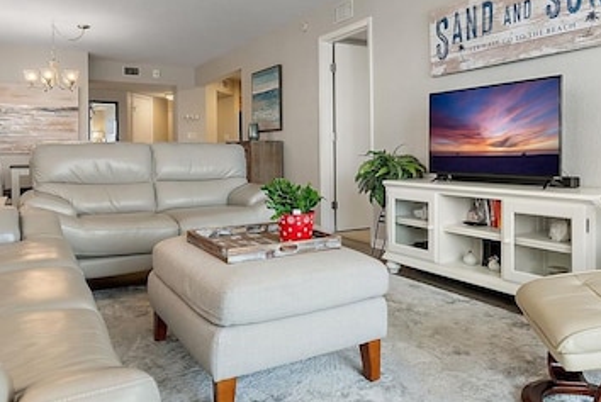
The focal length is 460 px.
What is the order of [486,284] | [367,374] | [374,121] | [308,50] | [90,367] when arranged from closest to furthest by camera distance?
[90,367]
[367,374]
[486,284]
[374,121]
[308,50]

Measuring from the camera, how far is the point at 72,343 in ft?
3.78

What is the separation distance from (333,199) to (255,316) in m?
3.56

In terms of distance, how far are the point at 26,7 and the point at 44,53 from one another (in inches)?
78.2

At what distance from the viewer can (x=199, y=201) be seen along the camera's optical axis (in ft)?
12.4

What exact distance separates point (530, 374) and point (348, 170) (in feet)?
10.9

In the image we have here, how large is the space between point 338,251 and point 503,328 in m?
1.05

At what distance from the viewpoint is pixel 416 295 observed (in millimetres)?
2907

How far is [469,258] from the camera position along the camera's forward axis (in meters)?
3.05

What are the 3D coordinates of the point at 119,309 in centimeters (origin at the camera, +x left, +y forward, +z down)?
(102, 273, 60)

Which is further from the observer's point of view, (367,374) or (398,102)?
(398,102)

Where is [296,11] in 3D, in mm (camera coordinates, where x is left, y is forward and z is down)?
(43, 4964, -2127)

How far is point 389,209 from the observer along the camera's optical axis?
3.50m

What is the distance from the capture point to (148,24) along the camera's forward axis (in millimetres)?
5477

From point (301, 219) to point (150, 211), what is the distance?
1974 mm

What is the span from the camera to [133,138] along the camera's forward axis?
32.4 feet

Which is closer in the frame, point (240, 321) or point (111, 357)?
point (111, 357)

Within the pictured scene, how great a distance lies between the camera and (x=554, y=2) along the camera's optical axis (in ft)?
8.59

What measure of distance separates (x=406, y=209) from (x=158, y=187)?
1962mm

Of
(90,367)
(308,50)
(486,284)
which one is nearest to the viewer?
(90,367)

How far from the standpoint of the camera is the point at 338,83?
4.91m

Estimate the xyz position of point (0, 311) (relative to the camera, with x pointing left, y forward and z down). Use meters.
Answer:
(0.85, 1.38, 0.31)

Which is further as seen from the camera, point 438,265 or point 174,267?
point 438,265
